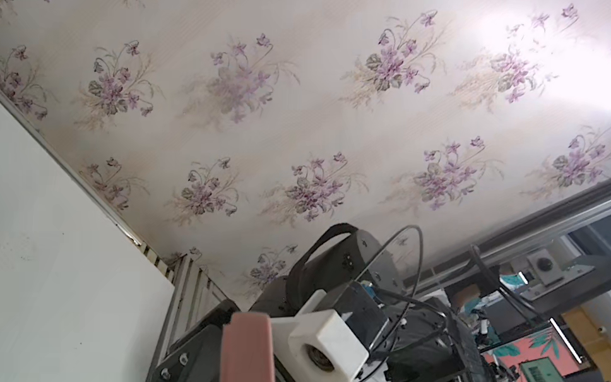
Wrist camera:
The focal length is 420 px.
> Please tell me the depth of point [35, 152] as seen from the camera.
0.601 m
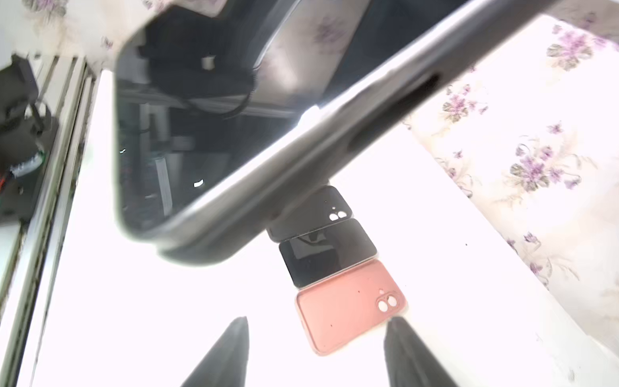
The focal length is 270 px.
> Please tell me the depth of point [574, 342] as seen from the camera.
0.422 m
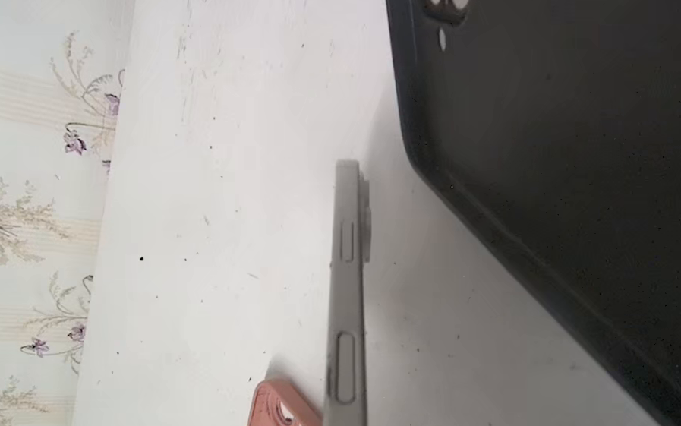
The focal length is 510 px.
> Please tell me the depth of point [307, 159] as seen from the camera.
0.253 m
